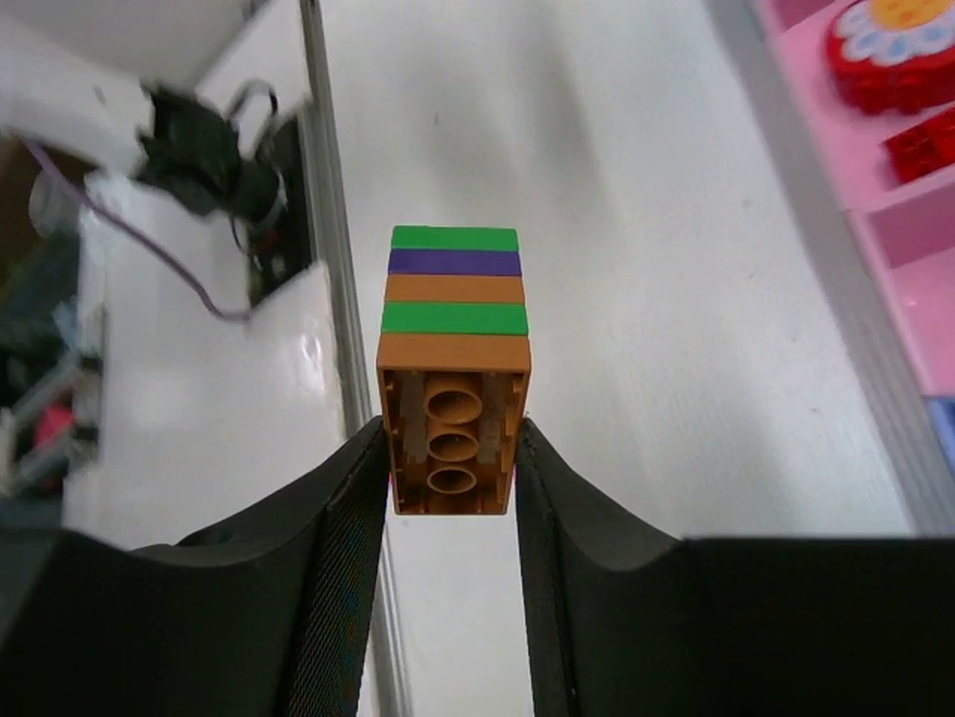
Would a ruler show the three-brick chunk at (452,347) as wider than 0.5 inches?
yes

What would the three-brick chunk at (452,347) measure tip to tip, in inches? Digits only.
3.0

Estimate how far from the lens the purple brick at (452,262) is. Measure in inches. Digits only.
5.4

